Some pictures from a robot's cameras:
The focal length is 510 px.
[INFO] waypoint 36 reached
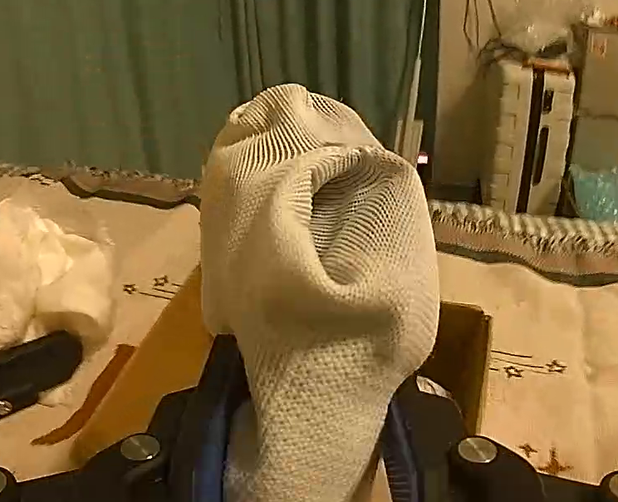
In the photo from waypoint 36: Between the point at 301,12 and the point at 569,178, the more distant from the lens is the point at 301,12.
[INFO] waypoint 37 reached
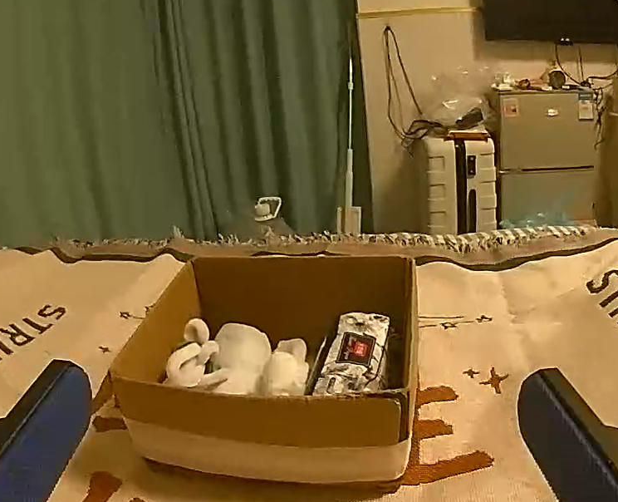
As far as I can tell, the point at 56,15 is 1.401 m from the camera.
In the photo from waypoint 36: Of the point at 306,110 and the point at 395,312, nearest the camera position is the point at 395,312.
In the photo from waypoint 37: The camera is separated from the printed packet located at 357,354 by 0.366 m.
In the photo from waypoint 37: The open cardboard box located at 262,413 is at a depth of 0.317 m.
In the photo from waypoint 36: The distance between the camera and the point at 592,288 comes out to 0.479 m.
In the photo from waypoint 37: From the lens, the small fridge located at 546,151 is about 1.728 m away.
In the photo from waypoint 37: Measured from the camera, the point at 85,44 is 1.579 m away.
